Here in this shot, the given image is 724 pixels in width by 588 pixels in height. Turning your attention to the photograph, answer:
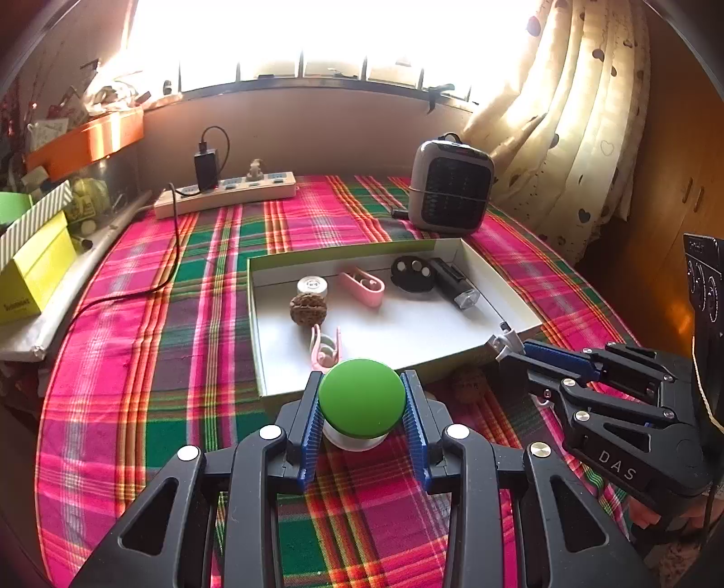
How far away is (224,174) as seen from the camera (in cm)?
52.2

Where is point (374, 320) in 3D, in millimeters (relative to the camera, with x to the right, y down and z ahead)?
(11, 11, 247)

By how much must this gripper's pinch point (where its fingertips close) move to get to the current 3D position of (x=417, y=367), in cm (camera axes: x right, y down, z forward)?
(3.6, 0.3, 4.3)

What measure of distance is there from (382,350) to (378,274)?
0.098 m

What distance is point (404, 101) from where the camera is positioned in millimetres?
505

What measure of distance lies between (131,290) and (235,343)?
16.5 cm

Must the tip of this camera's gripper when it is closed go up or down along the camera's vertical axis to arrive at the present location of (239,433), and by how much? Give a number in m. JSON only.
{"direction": "down", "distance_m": 0.050}

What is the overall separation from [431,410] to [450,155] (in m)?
0.333

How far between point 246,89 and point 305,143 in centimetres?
19.0

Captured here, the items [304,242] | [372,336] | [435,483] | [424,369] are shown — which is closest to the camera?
[435,483]

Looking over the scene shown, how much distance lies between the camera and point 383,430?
0.090 metres

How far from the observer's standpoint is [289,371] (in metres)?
0.198

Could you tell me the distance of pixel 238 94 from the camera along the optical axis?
419 mm

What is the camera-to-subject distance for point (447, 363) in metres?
0.185

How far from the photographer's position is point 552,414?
0.189 meters

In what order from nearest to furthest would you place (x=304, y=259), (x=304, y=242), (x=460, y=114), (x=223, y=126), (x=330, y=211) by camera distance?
(x=304, y=259)
(x=304, y=242)
(x=330, y=211)
(x=223, y=126)
(x=460, y=114)

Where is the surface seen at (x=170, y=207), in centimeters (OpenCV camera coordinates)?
(-31.6, -16.4, 36.1)

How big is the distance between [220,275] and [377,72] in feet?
1.854

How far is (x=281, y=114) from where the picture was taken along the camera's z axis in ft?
1.560

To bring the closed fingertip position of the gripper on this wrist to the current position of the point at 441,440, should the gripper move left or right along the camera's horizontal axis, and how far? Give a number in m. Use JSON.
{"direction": "right", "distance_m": 0.024}

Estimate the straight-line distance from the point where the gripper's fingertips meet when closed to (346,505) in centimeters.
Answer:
8.4

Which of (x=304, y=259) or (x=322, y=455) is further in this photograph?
(x=304, y=259)

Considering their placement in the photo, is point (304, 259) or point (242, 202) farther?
point (242, 202)

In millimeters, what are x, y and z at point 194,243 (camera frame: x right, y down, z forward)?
(-219, -84, 312)

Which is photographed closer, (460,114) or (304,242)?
(304,242)

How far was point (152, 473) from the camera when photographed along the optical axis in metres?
0.122

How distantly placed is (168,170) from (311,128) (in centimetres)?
34.2
